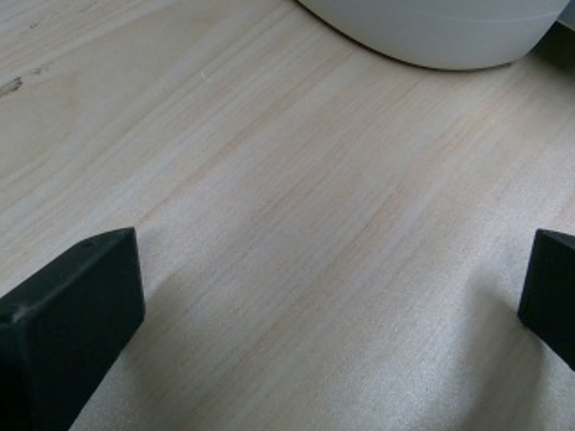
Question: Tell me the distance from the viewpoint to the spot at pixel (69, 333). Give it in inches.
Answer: 2.4 inches

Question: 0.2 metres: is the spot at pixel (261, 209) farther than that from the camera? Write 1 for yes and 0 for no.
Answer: 0

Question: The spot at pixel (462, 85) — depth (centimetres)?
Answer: 13.0 centimetres

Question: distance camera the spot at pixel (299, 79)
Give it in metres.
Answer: 0.132 metres

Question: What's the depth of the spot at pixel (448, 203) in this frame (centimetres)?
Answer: 11.0 centimetres

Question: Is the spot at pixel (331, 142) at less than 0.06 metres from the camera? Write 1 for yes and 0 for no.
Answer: 0

